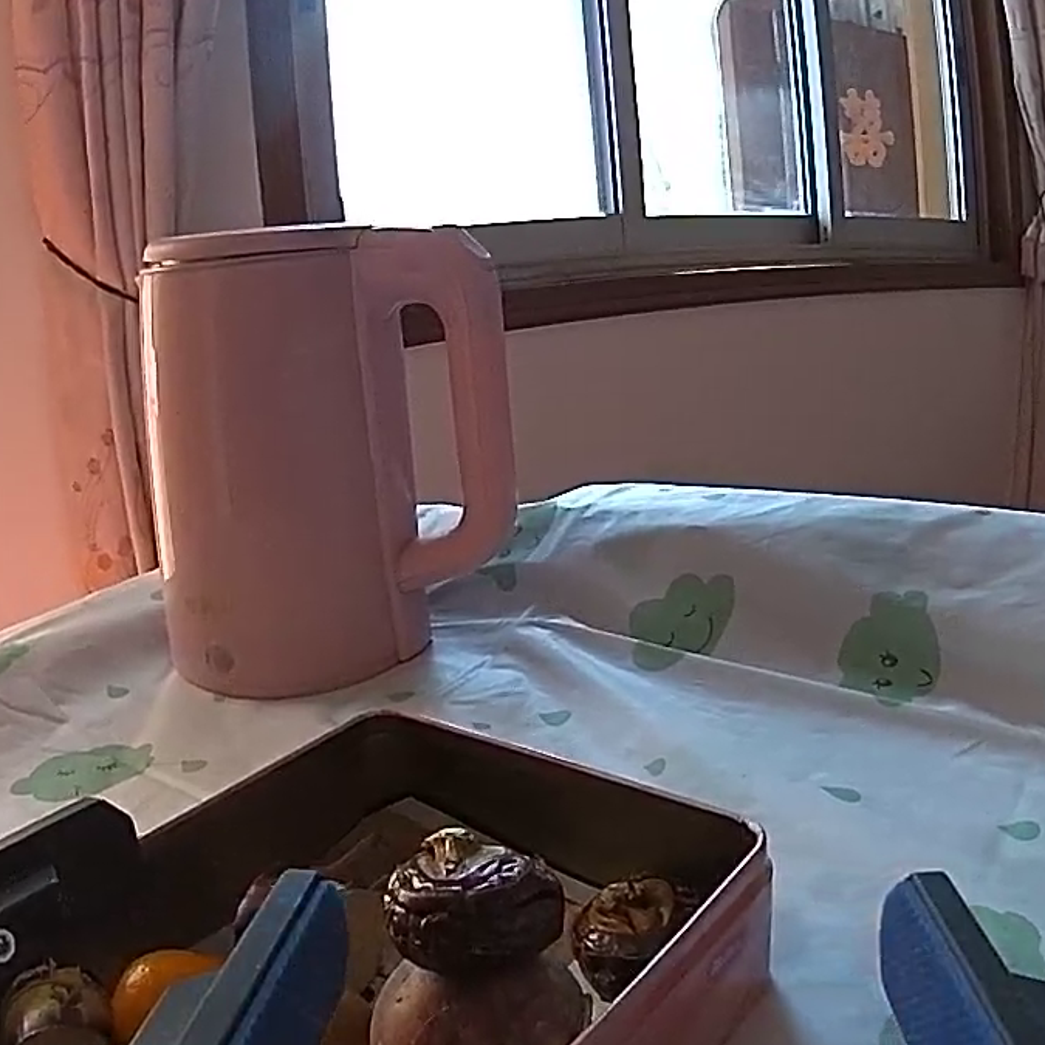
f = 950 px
need width of the dark wrinkled fruit at 463,907
About 1.4 inches
